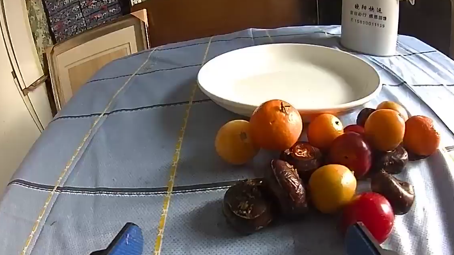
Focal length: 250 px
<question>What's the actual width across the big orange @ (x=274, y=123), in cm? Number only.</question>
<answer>4.4</answer>
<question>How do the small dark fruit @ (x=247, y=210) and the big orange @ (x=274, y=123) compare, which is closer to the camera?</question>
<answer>small dark fruit</answer>
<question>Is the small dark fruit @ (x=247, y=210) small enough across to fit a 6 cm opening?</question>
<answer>Yes.</answer>
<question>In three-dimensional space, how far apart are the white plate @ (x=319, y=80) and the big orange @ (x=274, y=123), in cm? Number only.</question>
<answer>20.1</answer>
